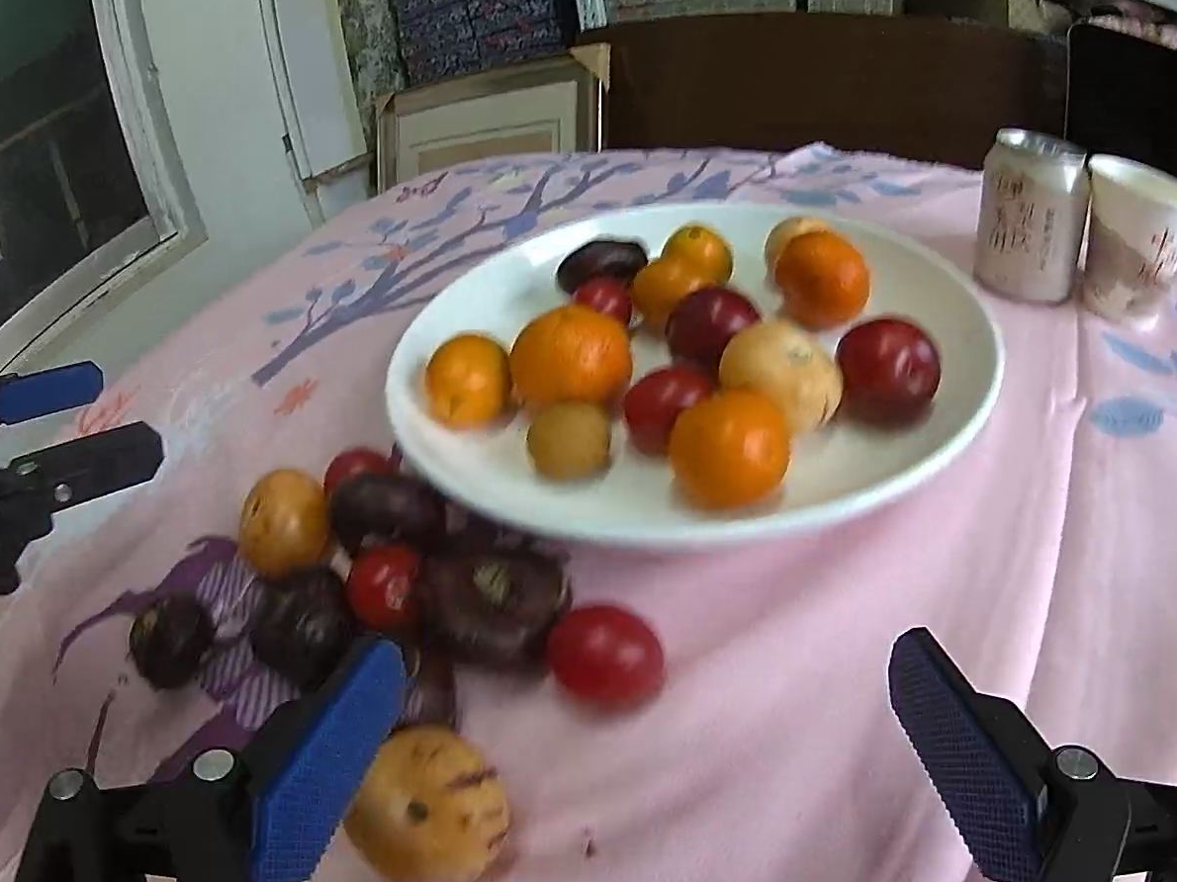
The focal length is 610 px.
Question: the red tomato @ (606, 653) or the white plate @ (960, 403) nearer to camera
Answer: The red tomato.

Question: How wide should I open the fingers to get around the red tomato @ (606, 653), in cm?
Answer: Approximately 2.8 centimetres.

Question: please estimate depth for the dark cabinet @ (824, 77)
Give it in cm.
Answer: Approximately 89.4 centimetres.

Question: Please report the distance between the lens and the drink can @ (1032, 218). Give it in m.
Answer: Approximately 0.257 metres.

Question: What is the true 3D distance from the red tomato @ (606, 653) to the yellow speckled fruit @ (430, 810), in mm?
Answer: Approximately 59 millimetres.

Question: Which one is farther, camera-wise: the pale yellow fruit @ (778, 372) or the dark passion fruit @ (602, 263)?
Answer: The dark passion fruit.

